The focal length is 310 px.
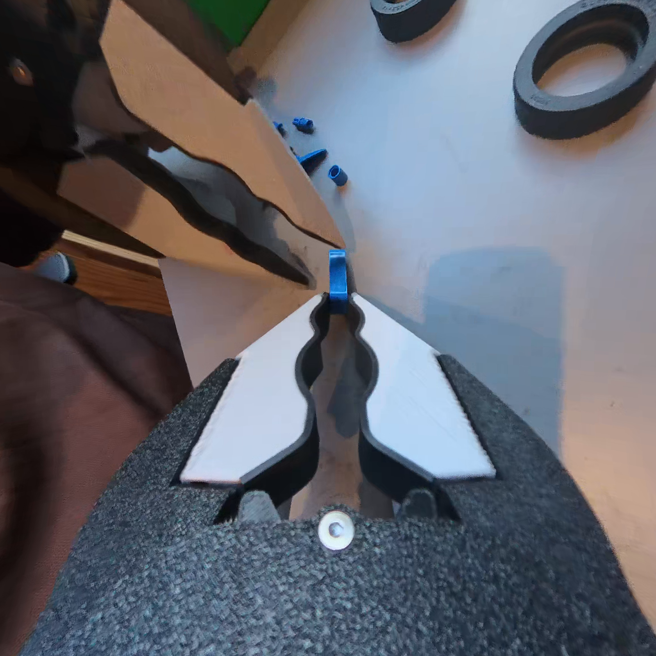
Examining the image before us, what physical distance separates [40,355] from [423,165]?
272 millimetres

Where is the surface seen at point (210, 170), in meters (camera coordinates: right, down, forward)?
(-0.087, -0.118, 0.240)

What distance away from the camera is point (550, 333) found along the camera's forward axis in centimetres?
10.7

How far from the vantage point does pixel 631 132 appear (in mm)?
103

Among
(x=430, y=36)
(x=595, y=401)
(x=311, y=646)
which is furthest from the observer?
(x=430, y=36)

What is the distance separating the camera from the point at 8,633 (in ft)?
0.508

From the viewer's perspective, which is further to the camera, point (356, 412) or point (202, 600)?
point (356, 412)

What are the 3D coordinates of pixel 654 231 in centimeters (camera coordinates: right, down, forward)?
(10.4, -3.1, 9.6)

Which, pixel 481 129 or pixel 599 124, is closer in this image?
pixel 599 124

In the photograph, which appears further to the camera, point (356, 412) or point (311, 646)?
point (356, 412)

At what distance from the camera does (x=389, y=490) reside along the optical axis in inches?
2.83

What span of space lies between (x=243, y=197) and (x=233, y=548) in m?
0.208

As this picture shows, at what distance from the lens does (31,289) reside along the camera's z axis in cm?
27.1

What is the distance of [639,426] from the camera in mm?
91

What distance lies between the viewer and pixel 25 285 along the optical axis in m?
0.272

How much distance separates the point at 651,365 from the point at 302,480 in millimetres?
109

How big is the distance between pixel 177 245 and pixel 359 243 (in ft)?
0.270

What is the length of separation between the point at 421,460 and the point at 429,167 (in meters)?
0.130

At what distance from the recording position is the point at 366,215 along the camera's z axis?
158mm

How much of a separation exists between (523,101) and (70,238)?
2.697 feet

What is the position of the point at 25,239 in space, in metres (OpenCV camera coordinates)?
(-0.283, -0.083, 0.309)

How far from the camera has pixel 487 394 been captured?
82 millimetres

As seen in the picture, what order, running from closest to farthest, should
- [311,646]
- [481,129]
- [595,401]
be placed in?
[311,646] → [595,401] → [481,129]
